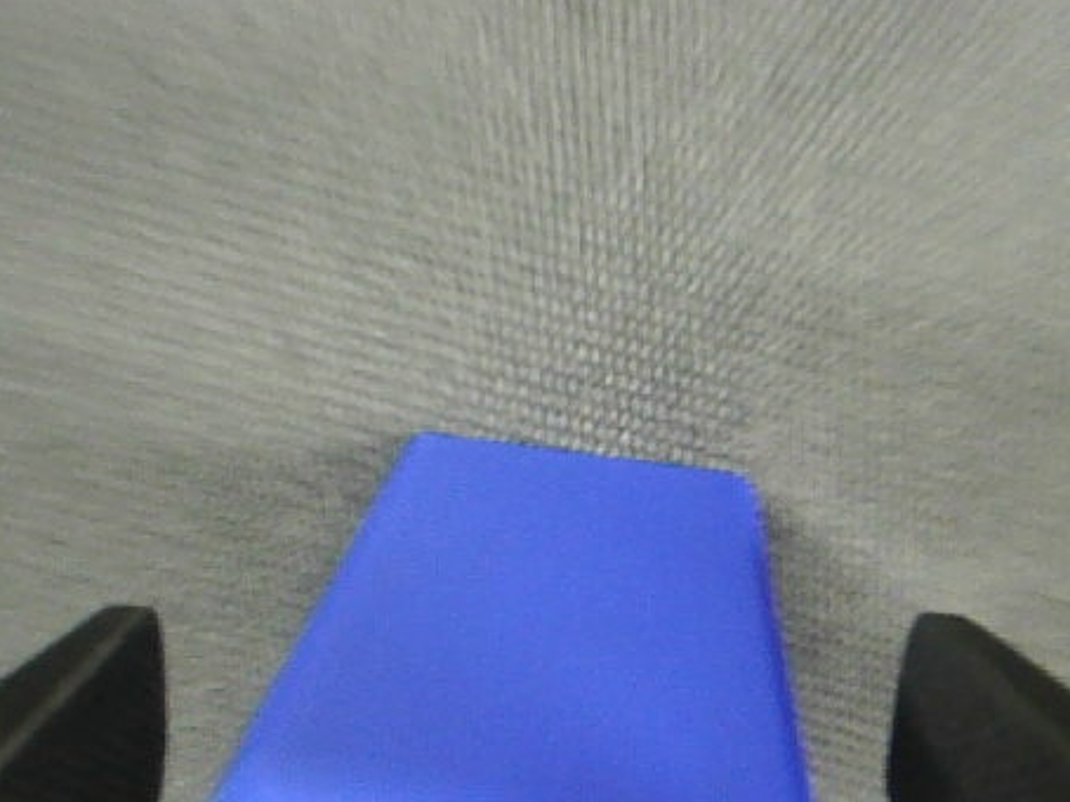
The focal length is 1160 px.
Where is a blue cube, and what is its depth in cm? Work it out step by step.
Pixel: (512, 786)
Edge pixels: (253, 721), (795, 721)
Apparent size = 795 - 253 = 542 px
Actual size ≈ 4.2 cm
Depth = focal length * actual size / apparent size = 1160 * 4.2 / 542 = 9.0 cm
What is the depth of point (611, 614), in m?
0.105
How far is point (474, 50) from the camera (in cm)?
13.0
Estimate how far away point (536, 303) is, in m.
0.139
